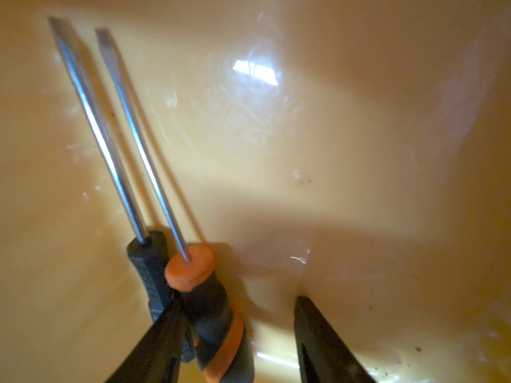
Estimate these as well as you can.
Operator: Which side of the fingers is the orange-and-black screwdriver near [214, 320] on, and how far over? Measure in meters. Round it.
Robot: 0.01 m to the left
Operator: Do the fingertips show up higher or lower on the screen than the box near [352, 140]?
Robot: lower
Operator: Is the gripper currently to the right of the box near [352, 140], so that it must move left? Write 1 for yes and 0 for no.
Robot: 0
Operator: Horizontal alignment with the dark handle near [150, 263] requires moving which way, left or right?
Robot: left
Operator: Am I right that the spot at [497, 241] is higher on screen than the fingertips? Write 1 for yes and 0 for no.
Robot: 1
